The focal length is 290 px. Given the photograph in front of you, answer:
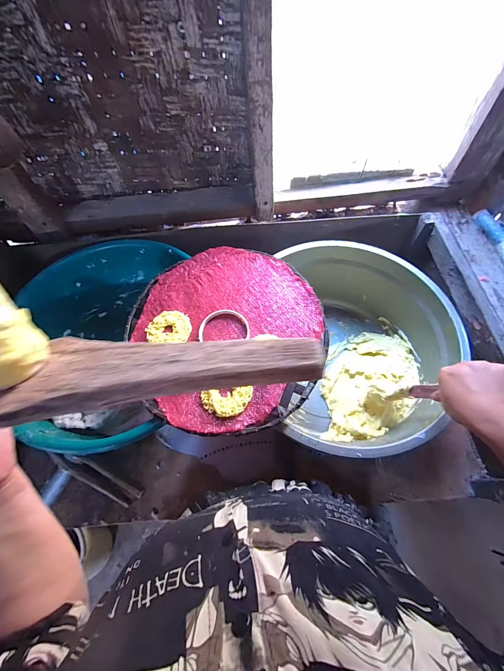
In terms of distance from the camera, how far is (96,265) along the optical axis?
652 millimetres

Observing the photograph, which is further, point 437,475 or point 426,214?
point 426,214

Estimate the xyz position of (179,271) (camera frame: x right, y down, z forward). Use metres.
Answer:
(-0.145, -0.128, 0.573)

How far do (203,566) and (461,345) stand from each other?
51.1 cm

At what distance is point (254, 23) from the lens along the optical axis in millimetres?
415

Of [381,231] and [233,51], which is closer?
[233,51]

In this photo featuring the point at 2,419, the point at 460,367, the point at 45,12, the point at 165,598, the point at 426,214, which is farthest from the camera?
the point at 426,214

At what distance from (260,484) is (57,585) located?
259 mm

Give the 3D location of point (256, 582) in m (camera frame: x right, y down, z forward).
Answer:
(0.004, 0.199, 0.230)

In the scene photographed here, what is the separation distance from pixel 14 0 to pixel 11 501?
0.713m

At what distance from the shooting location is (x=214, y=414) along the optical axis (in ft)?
1.445

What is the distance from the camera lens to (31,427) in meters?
0.486

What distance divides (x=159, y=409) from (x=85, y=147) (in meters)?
0.625

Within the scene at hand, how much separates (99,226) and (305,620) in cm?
90.4

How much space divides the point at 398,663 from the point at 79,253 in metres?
0.749

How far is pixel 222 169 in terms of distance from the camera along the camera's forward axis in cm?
70.3

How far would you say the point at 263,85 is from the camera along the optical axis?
1.568 feet

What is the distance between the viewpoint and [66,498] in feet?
1.846

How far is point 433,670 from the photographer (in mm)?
167

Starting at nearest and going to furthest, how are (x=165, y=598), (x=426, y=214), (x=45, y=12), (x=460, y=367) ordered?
(x=165, y=598) → (x=460, y=367) → (x=45, y=12) → (x=426, y=214)

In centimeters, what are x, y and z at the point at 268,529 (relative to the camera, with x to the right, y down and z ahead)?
(1.6, 18.8, 27.8)

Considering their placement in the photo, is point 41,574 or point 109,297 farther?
point 109,297

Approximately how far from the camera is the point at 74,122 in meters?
0.604
